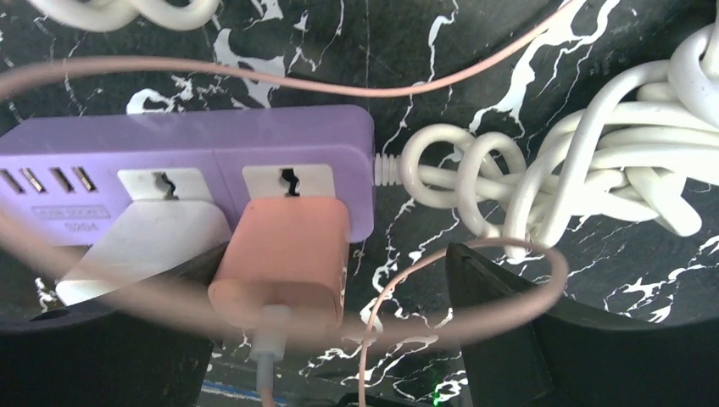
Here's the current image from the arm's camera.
Facing the lens head-on, would the purple power strip be off to your left or right?

right

Is the x-value of the brownish-pink charger plug larger than that of the purple power strip in the image?

yes

